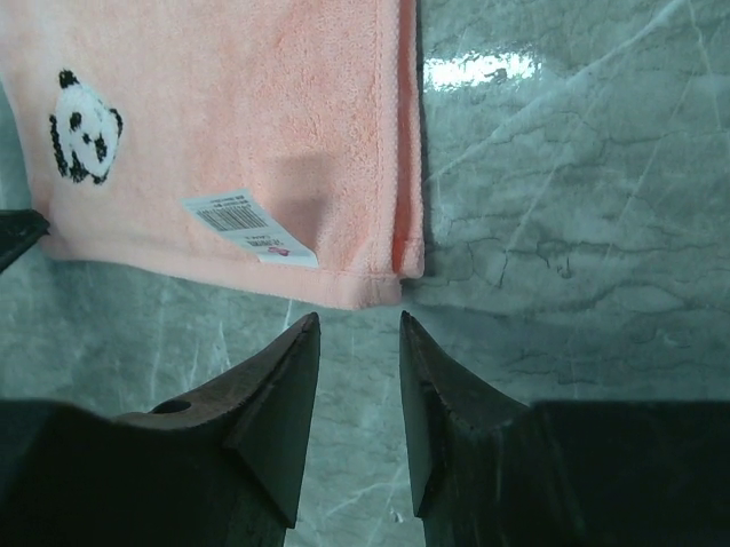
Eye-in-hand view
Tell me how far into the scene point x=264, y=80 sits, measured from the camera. 0.163 metres.
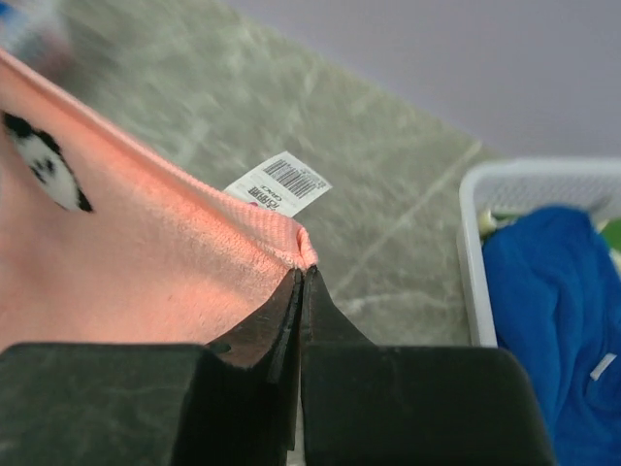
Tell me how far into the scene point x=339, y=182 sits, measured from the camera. 0.467 metres.
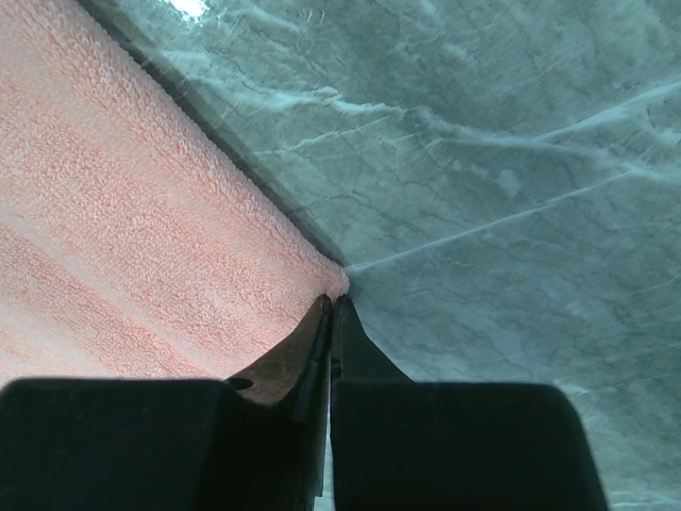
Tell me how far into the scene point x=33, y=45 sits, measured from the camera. 0.103 metres.
